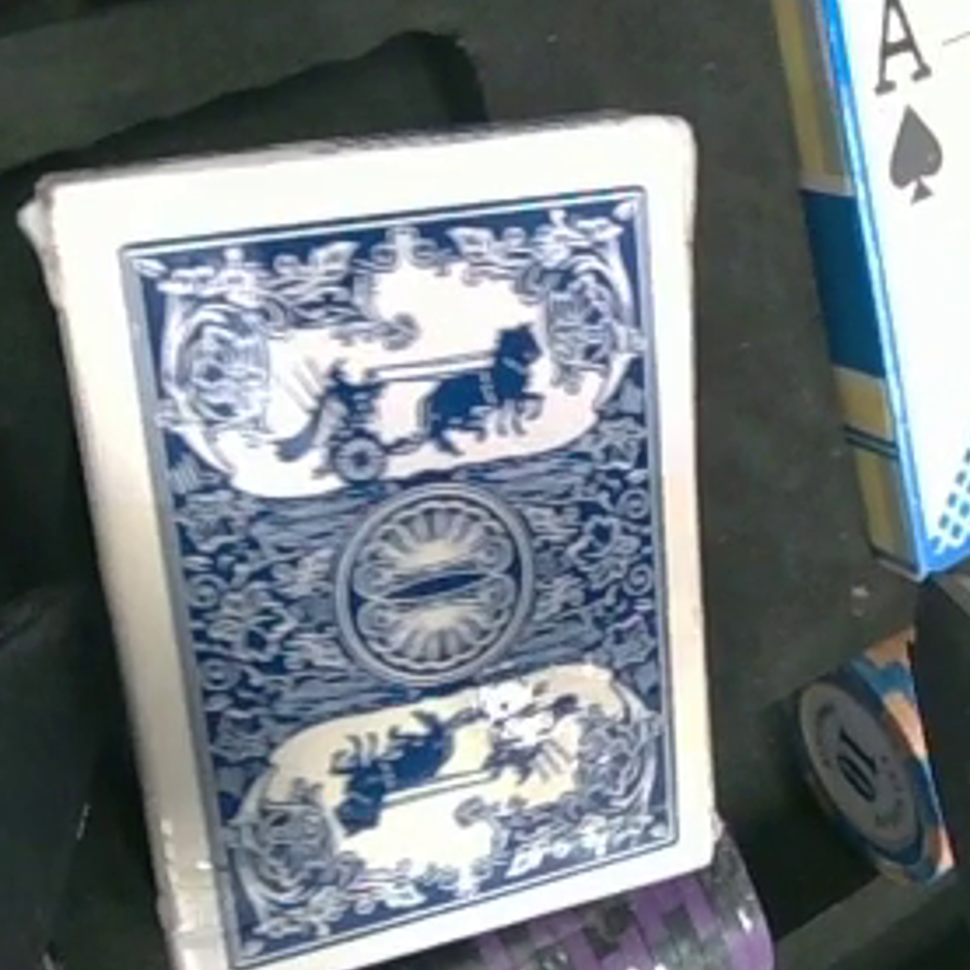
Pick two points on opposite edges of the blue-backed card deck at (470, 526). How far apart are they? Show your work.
Physical span ≈ 6.4 cm
Edge pixels: (111, 598), (694, 482)
Apparent span = sqrt((694 - 111)^2 + (598 - 482)^2) = 594 px
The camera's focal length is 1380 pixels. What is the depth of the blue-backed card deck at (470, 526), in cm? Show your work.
Distance = focal length * physical span / apparent span = 1380 * 6.4 / 594 = 14.9 cm
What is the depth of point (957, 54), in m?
0.17
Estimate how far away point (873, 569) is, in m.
0.20
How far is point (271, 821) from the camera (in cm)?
14.5
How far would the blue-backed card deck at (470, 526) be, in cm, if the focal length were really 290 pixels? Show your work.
Distance = focal length * physical span / apparent span = 290 * 6.4 / 594 = 3.1 cm
